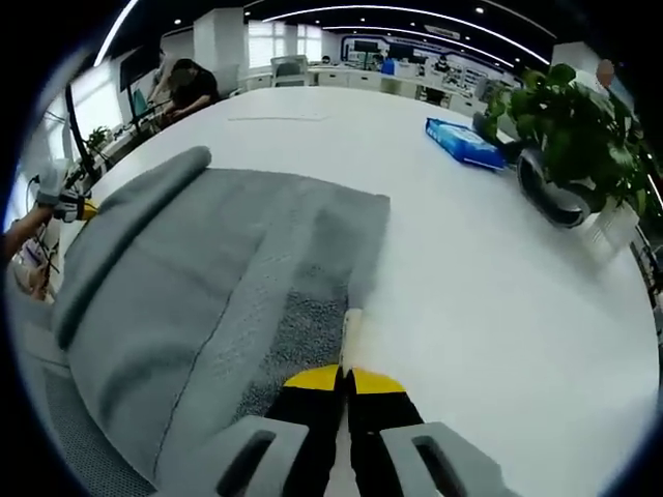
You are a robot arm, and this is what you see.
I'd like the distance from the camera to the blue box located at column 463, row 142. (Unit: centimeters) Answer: ~29.1 cm.
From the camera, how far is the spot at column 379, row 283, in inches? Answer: ~6.1 in.
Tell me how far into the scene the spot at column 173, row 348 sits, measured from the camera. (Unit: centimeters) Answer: ~10.1 cm.
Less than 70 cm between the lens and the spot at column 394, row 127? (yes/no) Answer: Yes.
